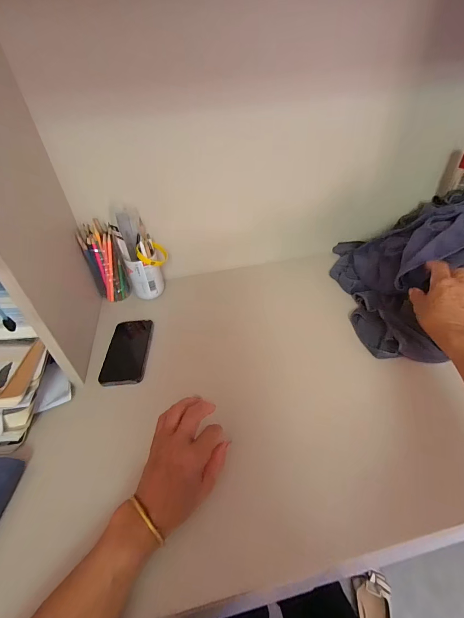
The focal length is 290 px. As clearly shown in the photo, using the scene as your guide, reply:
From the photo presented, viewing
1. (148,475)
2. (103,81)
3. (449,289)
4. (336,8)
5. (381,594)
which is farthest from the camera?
(381,594)

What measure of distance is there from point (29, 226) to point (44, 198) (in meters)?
0.07

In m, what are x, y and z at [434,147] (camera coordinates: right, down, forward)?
(0.478, -0.380, 0.679)

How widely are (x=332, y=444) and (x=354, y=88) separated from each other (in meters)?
0.77

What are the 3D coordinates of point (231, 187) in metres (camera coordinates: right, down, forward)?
(-0.001, -0.333, 0.789)

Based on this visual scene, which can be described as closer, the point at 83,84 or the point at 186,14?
the point at 83,84

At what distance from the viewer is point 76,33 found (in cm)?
49.8

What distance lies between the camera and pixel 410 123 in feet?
2.19

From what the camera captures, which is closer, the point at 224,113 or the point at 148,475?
the point at 148,475

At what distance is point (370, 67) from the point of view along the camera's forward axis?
2.110ft

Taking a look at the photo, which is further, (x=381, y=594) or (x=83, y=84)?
(x=381, y=594)

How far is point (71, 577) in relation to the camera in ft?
0.88

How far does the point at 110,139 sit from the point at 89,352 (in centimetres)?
43.5

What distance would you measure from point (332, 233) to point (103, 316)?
634 millimetres

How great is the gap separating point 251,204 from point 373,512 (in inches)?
28.37

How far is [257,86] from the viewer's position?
714 millimetres

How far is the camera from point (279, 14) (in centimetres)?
64.4

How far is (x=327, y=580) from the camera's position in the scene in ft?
1.23

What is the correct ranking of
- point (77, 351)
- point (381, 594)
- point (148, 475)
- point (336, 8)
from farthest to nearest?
point (381, 594), point (336, 8), point (77, 351), point (148, 475)

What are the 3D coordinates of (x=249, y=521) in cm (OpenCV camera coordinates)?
(2.5, 30.3, 41.1)

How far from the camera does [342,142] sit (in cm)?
74.0

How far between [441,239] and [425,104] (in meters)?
0.39

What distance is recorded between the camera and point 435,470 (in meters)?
0.36
